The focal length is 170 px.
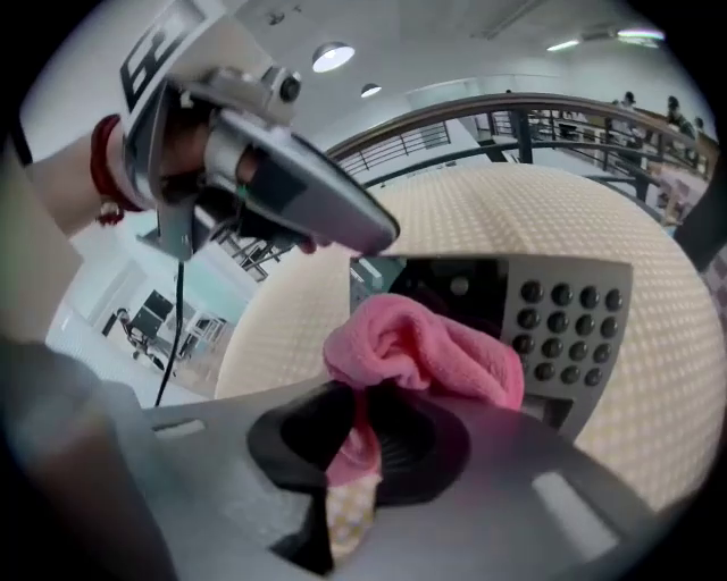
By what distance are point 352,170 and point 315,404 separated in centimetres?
709.5

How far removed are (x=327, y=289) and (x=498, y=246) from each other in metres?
0.295

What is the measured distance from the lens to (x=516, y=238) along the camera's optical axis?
0.188m

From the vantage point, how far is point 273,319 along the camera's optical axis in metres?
0.355

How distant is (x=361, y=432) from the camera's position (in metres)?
0.084

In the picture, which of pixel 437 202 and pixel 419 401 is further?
pixel 437 202

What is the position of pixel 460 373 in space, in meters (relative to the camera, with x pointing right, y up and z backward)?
(0.044, -0.039, -0.069)

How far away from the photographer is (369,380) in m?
0.073

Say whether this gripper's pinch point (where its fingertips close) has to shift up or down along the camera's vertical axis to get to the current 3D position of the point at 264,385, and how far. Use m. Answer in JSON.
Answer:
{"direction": "down", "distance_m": 0.107}

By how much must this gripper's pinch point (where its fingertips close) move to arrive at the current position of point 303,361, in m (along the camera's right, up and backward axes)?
(-0.084, -0.055, -0.136)

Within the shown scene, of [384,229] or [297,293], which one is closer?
[384,229]

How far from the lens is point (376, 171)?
18.277 ft

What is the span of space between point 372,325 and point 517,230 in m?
0.273

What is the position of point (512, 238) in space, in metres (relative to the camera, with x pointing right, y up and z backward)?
(0.207, 0.072, -0.190)

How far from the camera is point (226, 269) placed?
4.154 feet

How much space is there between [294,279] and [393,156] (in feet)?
22.029

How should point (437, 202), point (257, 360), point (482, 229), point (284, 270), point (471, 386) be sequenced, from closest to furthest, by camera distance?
point (471, 386)
point (482, 229)
point (257, 360)
point (437, 202)
point (284, 270)

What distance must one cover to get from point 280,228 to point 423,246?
0.727 feet

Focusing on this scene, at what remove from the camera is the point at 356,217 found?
83 millimetres

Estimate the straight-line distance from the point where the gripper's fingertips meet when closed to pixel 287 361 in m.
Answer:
0.200

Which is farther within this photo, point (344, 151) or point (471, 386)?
point (344, 151)

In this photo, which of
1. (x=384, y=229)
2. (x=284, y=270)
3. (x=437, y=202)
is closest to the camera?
(x=384, y=229)

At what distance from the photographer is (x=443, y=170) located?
19.97 inches

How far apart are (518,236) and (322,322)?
12.96 inches

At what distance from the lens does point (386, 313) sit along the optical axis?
79 millimetres

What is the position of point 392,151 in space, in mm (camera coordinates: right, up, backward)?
(981, 4814, -4957)

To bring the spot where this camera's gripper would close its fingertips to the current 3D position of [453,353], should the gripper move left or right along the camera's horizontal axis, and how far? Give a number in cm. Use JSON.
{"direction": "right", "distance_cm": 4.8}
